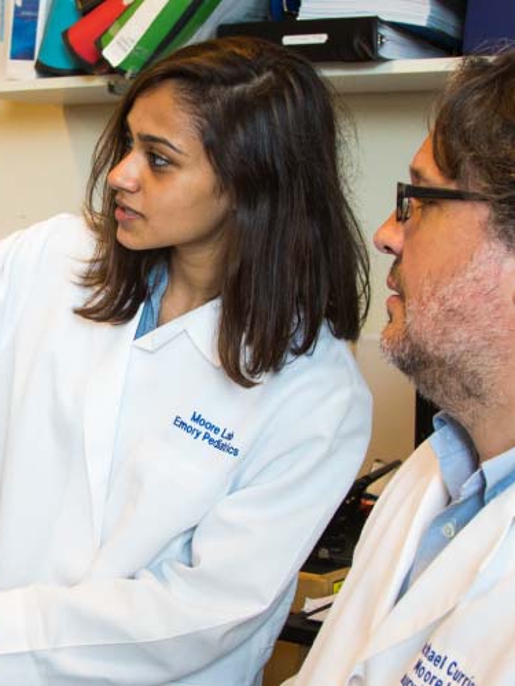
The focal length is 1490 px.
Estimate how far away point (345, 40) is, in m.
2.211
